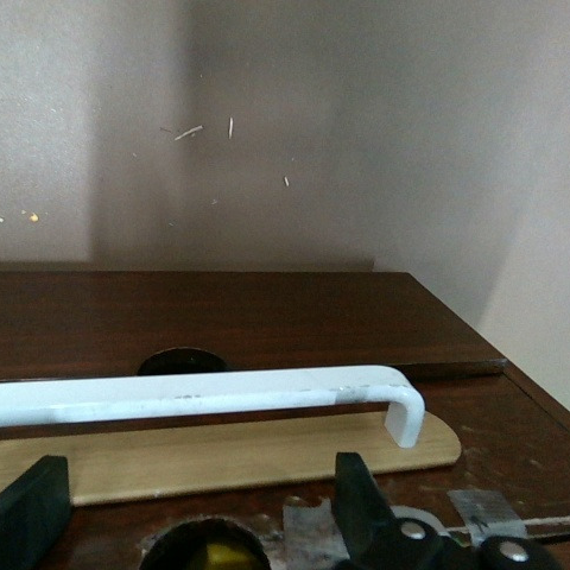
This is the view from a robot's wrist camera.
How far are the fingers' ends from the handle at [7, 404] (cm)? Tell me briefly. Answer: About 6.9 centimeters from the handle at [7, 404].
